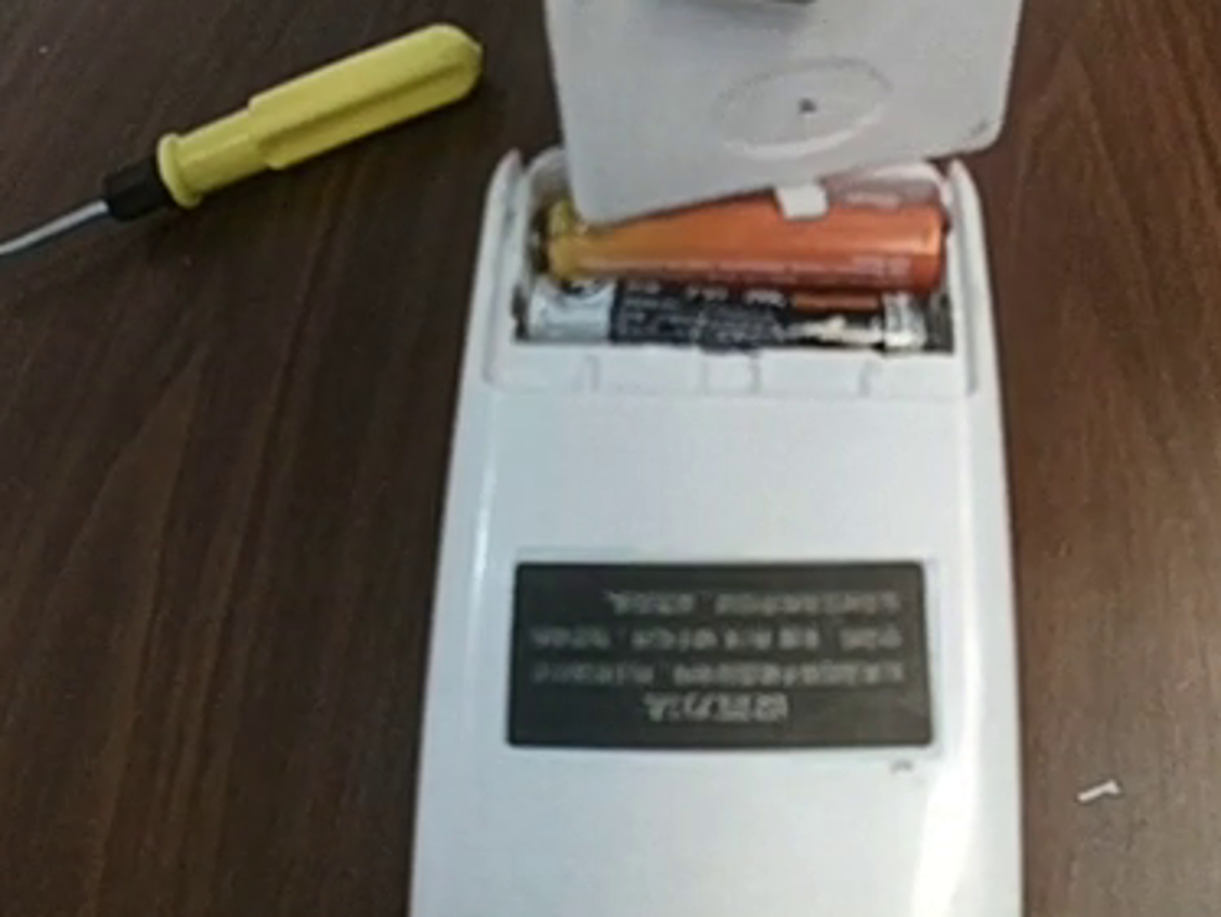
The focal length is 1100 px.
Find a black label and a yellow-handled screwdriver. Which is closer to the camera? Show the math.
Black label: pixel (634, 654), depth ≈ 9.2 cm
Yellow-handled screwdriver: pixel (422, 73), depth ≈ 24.1 cm
Depths: 9.2 < 24.1
Closer to the camera: black label
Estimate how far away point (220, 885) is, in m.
0.164
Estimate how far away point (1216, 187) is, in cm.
20.0
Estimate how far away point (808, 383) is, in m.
0.105
